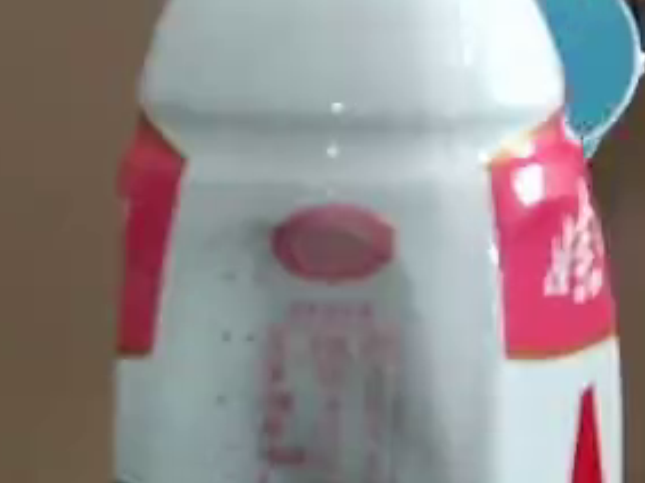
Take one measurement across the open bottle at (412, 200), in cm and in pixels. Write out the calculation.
Physical size ≈ 4.8 cm
Endpoints: (124, 200), (591, 200)
Apparent size = 591 - 124 = 467 px
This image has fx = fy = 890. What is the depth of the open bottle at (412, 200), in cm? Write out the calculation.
Distance from the camera = focal length × physical size / apparent size = 890 × 4.8 / 467 = 9.1 cm
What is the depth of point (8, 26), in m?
0.32
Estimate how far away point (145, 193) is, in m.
0.09
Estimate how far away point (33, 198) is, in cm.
29.0
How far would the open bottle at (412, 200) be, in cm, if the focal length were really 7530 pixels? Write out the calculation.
Distance from the camera = focal length × physical size / apparent size = 7530 × 4.8 / 467 = 77.4 cm
